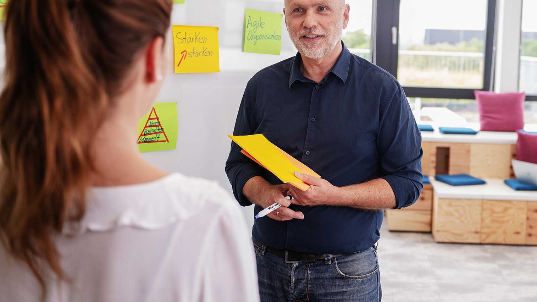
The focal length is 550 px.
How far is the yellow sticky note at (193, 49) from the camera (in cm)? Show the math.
Edges: (195, 26), (195, 73)
True size ~ 15.6 cm
Size in pixels = 73 - 26 = 47 px
Distance from the camera = focal length * true size / size in pixels = 550 * 15.6 / 47 = 182.6 cm
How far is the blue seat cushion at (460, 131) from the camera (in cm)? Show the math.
Edges: (439, 130), (477, 131)
True size ~ 31.0 cm
Size in pixels = sqrt((477 - 439)**2 + (131 - 130)**2) = 38 px
Distance from the camera = focal length * true size / size in pixels = 550 * 31.0 / 38 = 448.7 cm
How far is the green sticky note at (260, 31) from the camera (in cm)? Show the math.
Edges: (262, 10), (262, 53)
True size ~ 15.7 cm
Size in pixels = 53 - 10 = 43 px
Distance from the camera = focal length * true size / size in pixels = 550 * 15.7 / 43 = 200.8 cm
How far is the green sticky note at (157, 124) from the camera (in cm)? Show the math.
Edges: (157, 102), (157, 151)
True size ~ 15.5 cm
Size in pixels = 151 - 102 = 49 px
Distance from the camera = focal length * true size / size in pixels = 550 * 15.5 / 49 = 174.0 cm
